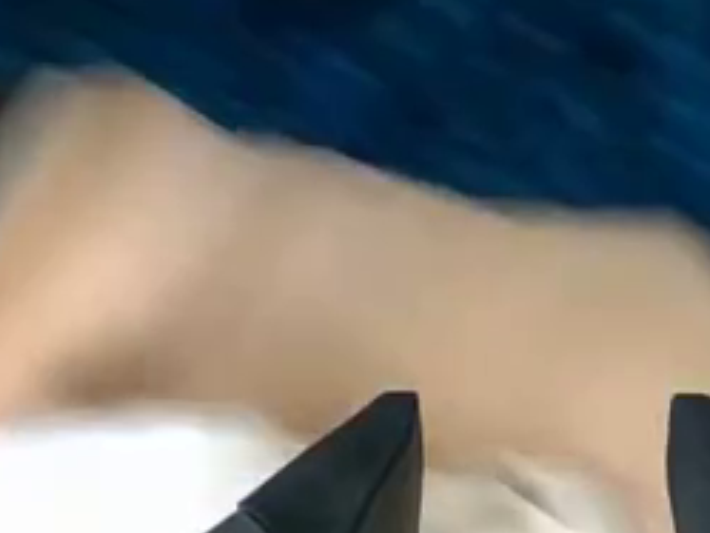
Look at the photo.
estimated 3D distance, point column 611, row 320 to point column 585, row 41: 9.4 cm
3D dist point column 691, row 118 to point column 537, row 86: 5.2 cm
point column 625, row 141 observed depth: 29.8 cm
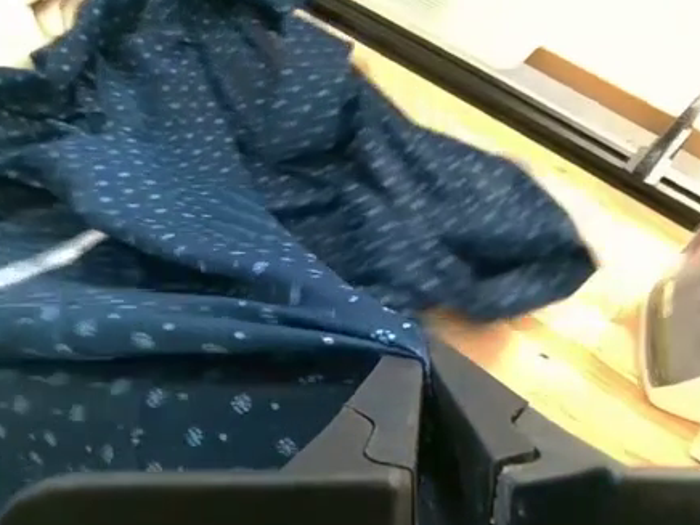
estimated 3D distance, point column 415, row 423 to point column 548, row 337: 28.1 cm
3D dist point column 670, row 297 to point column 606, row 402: 7.3 cm
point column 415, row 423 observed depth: 6.9 cm
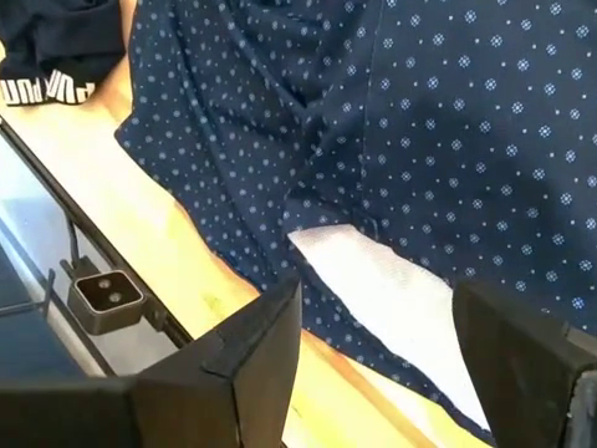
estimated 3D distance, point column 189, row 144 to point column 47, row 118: 23.2 cm
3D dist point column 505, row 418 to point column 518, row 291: 14.2 cm
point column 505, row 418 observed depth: 7.5 cm
